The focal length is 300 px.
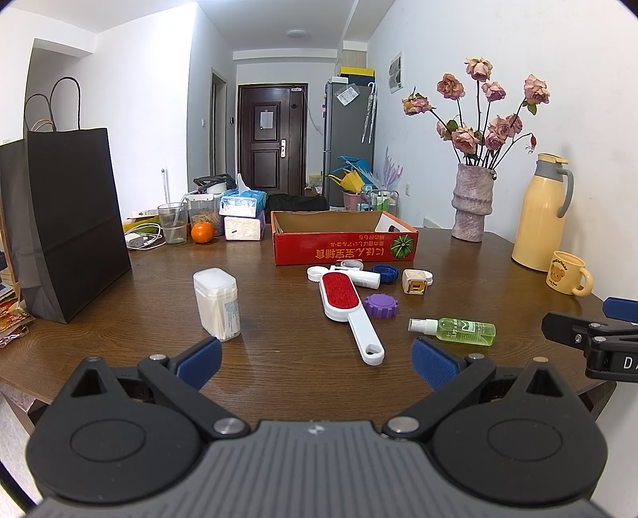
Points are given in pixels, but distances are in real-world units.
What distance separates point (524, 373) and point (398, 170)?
251.1 cm

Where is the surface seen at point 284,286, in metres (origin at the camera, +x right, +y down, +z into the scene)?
(-0.061, 0.037, 0.540)

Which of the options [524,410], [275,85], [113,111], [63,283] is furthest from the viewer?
[275,85]

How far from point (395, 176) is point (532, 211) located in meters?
1.926

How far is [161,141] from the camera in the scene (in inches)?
100.33

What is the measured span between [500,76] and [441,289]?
104.6 cm

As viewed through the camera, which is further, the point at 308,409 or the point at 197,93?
the point at 197,93

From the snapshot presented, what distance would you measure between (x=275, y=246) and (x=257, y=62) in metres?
4.848

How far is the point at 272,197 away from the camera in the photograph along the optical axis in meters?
2.122

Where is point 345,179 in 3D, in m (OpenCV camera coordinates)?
(0.282, -0.883, 2.957)

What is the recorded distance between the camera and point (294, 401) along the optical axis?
0.290m

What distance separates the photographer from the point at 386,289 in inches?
21.28

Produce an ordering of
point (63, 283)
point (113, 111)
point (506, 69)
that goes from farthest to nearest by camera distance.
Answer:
point (113, 111)
point (506, 69)
point (63, 283)

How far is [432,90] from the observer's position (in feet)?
5.129

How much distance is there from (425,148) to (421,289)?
5.307ft

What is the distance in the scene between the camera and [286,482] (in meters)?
0.043

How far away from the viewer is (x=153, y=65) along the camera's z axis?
7.258 ft

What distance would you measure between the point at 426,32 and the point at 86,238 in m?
2.189

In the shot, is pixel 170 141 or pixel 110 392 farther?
pixel 170 141

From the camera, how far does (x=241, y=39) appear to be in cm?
330.6

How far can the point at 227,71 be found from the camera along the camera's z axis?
3.668 metres

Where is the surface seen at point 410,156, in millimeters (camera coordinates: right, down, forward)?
(697, -826, 2070)

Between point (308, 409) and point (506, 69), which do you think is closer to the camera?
point (308, 409)
